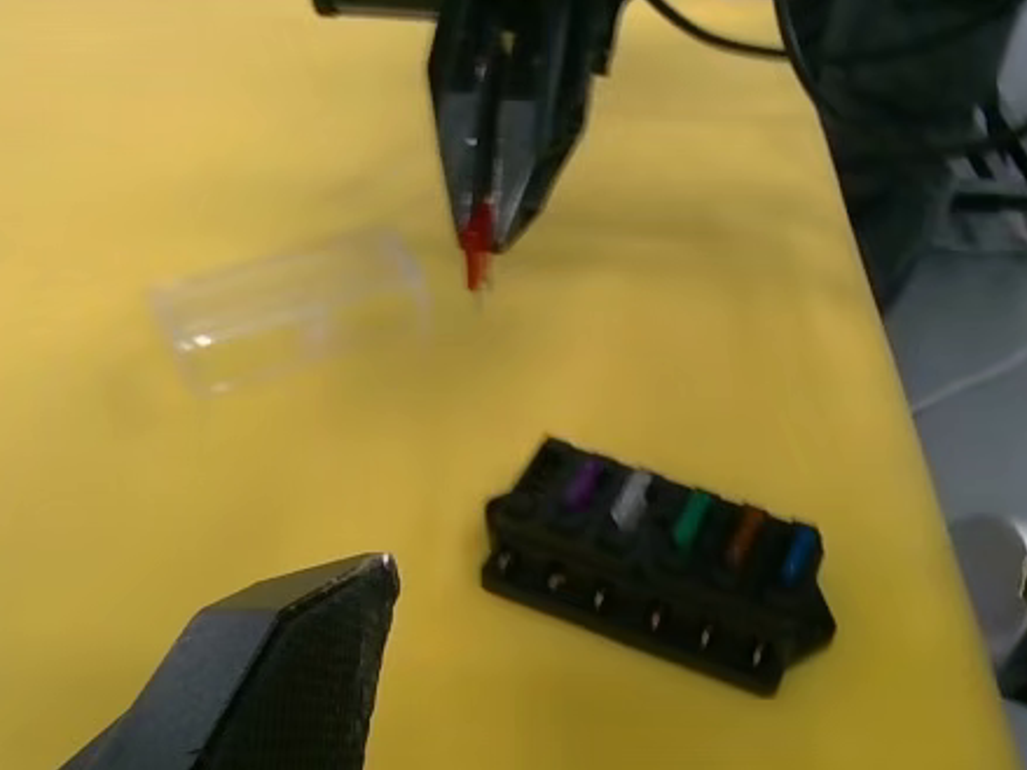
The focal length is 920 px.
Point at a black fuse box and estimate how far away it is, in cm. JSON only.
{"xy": [660, 565], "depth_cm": 24.6}
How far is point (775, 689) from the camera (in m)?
0.249
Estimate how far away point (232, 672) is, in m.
0.068
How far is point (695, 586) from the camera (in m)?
0.244
